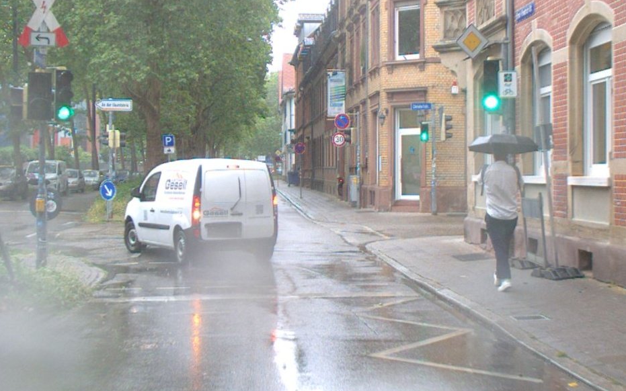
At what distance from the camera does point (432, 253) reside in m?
19.9

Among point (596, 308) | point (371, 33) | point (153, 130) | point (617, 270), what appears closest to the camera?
point (596, 308)

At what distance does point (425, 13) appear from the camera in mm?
35986

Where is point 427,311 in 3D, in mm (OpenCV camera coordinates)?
(1310, 1261, 12427)

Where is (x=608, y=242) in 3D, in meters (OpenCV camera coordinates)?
(3.73, 0.57, 13.79)

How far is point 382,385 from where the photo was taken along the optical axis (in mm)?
8123

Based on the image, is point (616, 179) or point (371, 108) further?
point (371, 108)

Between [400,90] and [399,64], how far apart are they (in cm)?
84

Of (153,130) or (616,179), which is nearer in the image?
(616,179)

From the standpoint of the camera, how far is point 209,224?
18.7 metres

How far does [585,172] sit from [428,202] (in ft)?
68.0

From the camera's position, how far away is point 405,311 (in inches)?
494

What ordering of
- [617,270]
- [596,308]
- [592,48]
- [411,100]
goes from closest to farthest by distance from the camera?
[596,308] < [617,270] < [592,48] < [411,100]

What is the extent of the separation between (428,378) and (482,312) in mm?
3890

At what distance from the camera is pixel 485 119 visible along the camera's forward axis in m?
21.2

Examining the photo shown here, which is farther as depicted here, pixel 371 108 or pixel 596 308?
pixel 371 108

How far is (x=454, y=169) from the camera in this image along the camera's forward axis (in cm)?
3602

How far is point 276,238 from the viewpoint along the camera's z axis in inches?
755

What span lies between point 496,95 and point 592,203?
381cm

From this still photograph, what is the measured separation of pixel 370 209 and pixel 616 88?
81.7 ft

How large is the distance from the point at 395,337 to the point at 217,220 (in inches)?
345

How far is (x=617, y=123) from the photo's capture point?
13526 mm

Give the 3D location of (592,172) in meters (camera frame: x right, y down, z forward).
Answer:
(3.92, -0.30, 15.28)
